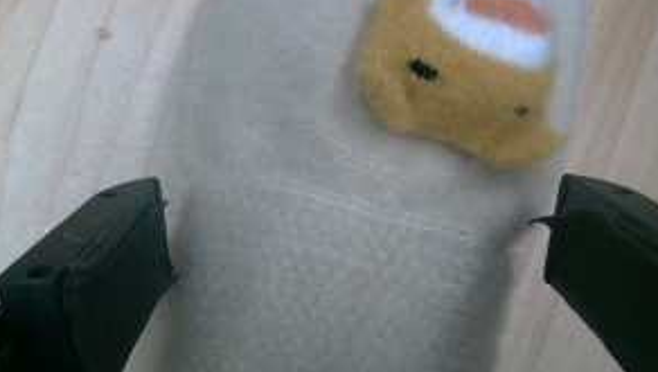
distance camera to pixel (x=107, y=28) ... 0.141 meters.
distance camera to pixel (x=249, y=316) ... 0.084 meters.
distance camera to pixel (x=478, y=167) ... 0.087 meters.
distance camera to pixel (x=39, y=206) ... 0.128 meters.
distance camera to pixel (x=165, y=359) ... 0.087 meters.
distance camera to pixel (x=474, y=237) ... 0.086 meters.
